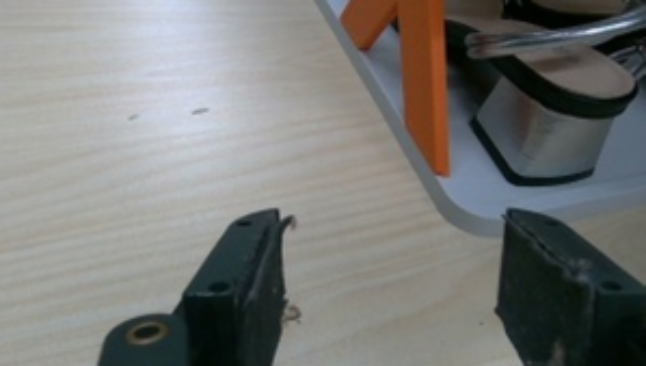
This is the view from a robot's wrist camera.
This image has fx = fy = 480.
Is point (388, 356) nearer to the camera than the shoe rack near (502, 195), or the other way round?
point (388, 356)
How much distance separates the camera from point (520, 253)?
around 92 millimeters
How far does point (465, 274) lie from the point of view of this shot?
around 197 millimeters
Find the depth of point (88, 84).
around 263 millimeters
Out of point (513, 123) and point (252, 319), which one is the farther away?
point (513, 123)
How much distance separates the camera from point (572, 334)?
around 73 millimeters
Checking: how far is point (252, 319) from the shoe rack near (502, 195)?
around 171 millimeters
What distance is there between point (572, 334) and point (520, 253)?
around 22 millimeters
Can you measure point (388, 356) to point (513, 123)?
around 123 millimeters
